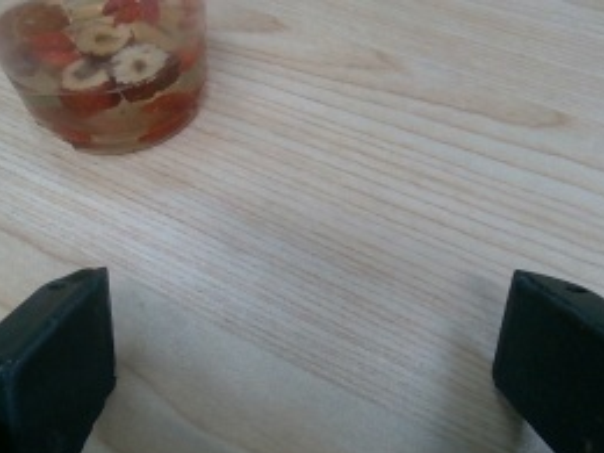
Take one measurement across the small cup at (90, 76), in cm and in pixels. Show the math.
Physical size ≈ 4.5 cm
Opposite edges: (8, 76), (205, 76)
Apparent size = 205 - 8 = 197 px
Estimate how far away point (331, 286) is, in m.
0.112
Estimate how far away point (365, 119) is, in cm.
13.4
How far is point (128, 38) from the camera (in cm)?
10.5
